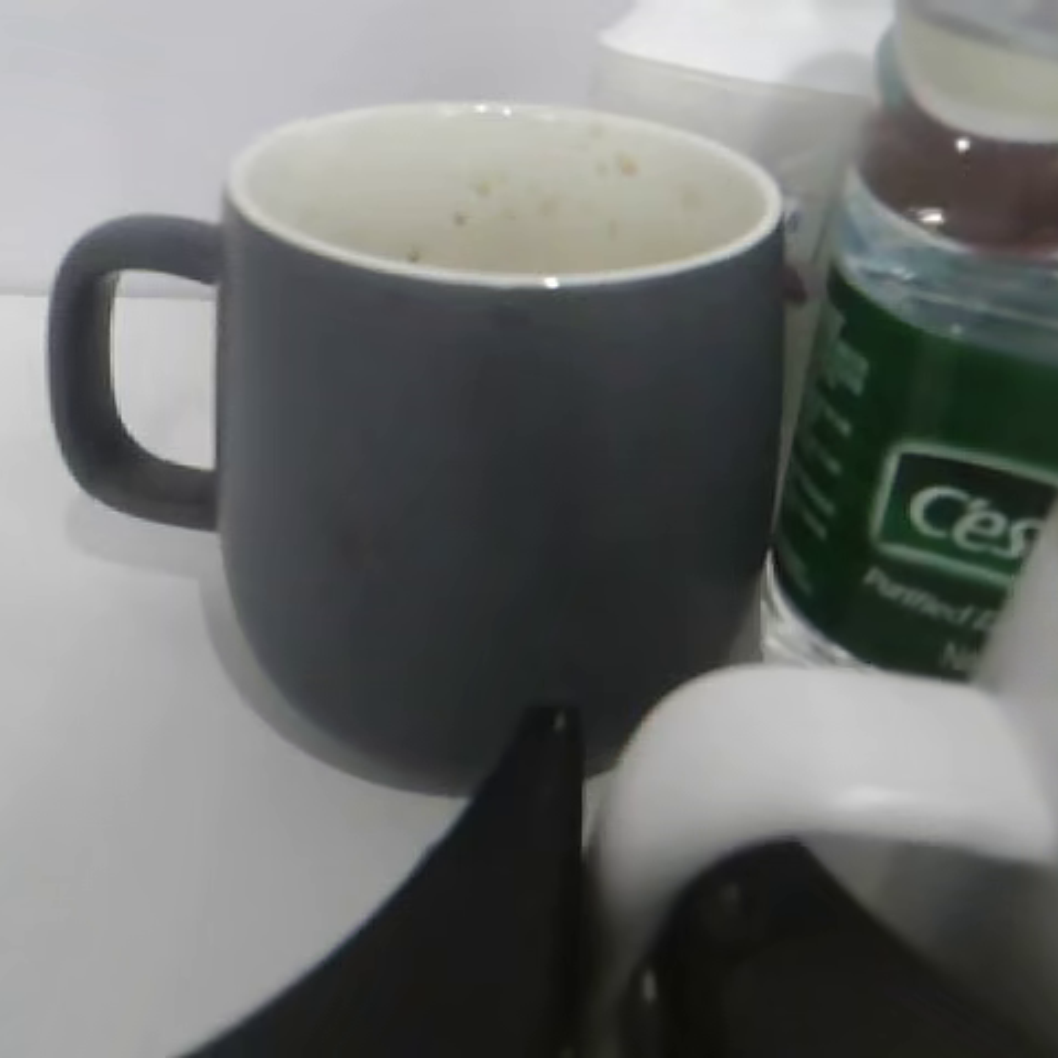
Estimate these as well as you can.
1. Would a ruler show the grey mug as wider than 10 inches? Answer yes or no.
no
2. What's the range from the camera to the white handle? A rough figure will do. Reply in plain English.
The depth is 3 inches.
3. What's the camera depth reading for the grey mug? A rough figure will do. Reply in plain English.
5 inches from the camera.
